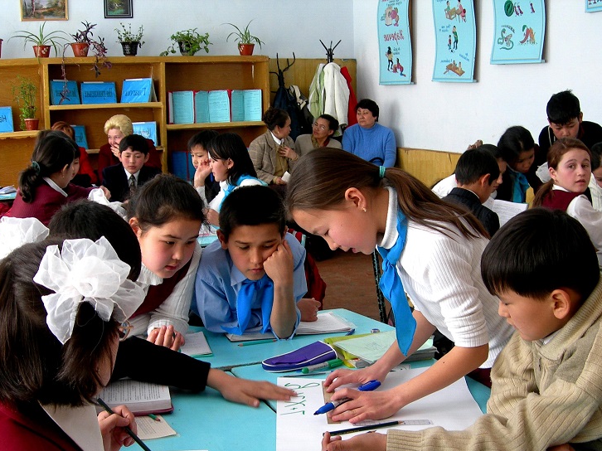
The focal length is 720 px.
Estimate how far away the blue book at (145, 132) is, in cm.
659.4
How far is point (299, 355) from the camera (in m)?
1.796
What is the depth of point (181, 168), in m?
6.938
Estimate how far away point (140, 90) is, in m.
6.562
